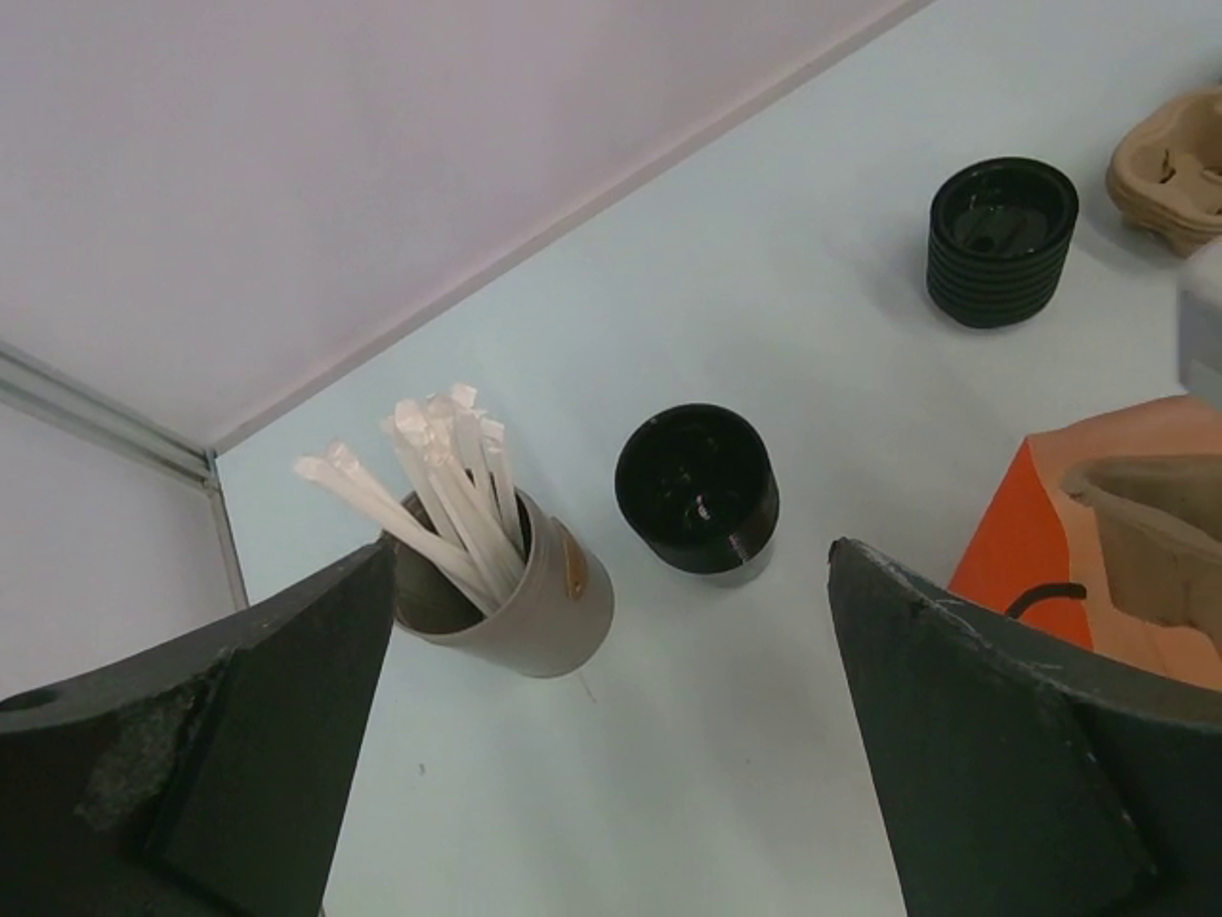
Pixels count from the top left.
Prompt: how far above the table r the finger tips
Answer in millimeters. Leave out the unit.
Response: 388

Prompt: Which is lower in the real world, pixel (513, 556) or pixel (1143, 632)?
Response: pixel (513, 556)

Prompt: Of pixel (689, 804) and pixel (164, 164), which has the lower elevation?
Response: pixel (689, 804)

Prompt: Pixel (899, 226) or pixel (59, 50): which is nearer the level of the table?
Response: pixel (899, 226)

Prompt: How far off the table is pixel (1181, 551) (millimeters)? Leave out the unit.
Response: 270

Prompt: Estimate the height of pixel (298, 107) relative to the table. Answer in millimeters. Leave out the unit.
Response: 221

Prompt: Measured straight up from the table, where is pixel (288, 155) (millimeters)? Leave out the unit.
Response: 196

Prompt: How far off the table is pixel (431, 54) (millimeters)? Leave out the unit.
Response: 201

